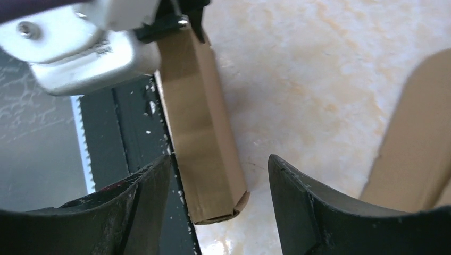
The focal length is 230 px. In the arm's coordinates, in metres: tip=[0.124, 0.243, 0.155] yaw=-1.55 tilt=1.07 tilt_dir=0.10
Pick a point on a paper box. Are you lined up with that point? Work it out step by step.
Paper box: pixel (202, 133)
Where the gripper would land if lowered straight down: (221, 161)
Error right in the picture ≈ -0.013 m
Error up in the picture ≈ 0.019 m
Picture right, in the arm's axes = (cos(yaw), sin(yaw)) = (cos(-1.55), sin(-1.55)) = (0.021, -1.000)
Picture up, in the arm's axes = (-sin(yaw), cos(yaw)) = (1.000, 0.021)
Move = error right · picture right + error up · picture up = -0.013 · (0.021, -1.000) + 0.019 · (1.000, 0.021) = (0.019, 0.013) m
Target = tip + move = (0.124, 0.243) + (0.019, 0.013) = (0.143, 0.256) m
Distance to move = √(0.019² + 0.013²) = 0.023 m
Lined up (within 0.02 m)? 0.023 ≥ 0.02, so no
